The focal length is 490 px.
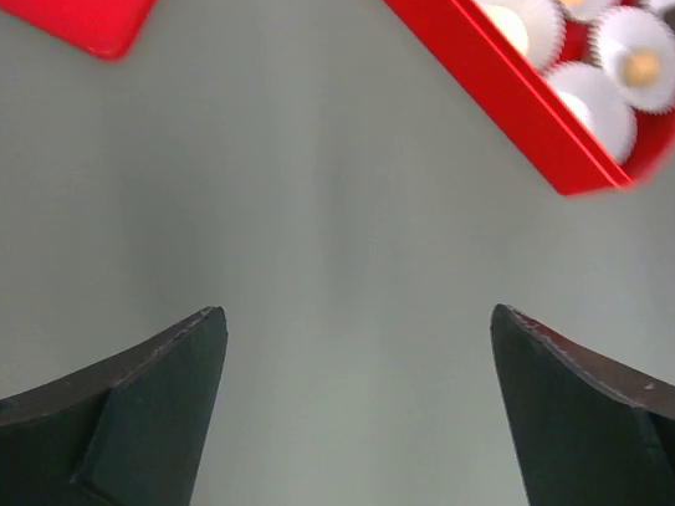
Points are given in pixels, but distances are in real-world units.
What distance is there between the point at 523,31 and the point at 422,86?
0.261ft

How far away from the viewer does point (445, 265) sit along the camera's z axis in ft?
1.103

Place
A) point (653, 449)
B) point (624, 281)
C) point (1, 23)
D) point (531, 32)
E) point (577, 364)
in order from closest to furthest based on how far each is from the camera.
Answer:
point (653, 449), point (577, 364), point (1, 23), point (531, 32), point (624, 281)

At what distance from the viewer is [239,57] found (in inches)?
12.24

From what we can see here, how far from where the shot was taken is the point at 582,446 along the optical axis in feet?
0.282

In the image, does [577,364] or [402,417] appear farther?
[402,417]

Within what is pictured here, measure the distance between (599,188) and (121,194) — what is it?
30.5 centimetres

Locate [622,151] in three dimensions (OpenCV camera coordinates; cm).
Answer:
(19.8, -7.1, 32.9)

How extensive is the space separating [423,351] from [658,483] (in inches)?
10.74

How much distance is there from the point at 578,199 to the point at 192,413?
0.329m

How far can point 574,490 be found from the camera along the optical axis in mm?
89

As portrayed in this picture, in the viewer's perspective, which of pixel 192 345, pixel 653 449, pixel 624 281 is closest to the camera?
pixel 653 449

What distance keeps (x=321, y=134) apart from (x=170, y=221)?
0.363 ft

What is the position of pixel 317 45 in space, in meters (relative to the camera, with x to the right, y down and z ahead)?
(-0.013, -0.137, 0.320)

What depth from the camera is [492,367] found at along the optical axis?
1.125 ft

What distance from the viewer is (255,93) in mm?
313

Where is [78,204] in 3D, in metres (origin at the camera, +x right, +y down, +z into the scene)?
(-0.155, -0.029, 0.294)

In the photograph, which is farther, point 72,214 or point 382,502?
point 382,502

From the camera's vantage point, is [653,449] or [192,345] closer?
[653,449]

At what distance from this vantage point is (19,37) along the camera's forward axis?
0.288 m

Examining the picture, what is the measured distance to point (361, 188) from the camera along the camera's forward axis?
32.5 centimetres

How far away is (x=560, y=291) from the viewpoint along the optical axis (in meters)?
0.353

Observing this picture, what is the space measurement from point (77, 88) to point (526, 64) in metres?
0.267
